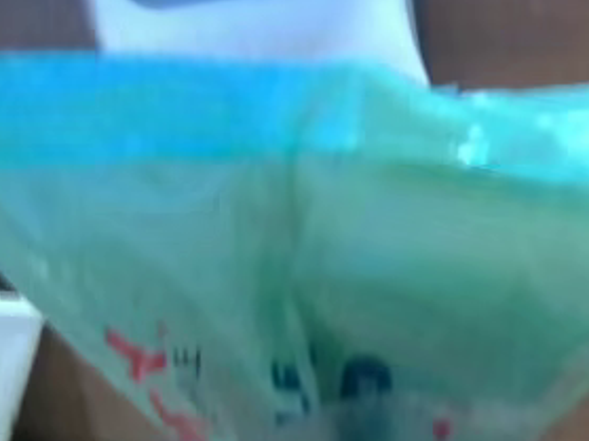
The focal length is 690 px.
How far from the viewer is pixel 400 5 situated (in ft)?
0.585

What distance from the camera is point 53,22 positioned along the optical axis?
292mm

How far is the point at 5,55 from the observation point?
300 mm

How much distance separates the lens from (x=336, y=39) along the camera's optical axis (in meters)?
0.180

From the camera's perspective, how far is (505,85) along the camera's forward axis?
222 millimetres

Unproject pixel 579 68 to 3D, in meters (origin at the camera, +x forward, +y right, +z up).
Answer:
(0.214, 0.091, 0.048)

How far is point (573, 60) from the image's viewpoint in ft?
0.705

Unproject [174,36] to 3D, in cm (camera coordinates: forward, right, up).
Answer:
(19.4, -3.2, 5.0)

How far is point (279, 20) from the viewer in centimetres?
18.3

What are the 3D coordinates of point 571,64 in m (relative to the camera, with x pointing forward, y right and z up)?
(0.215, 0.089, 0.050)

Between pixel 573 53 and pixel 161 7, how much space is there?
4.98 inches

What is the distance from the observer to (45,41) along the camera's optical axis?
293 mm

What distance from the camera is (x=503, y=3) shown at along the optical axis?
22.5 centimetres
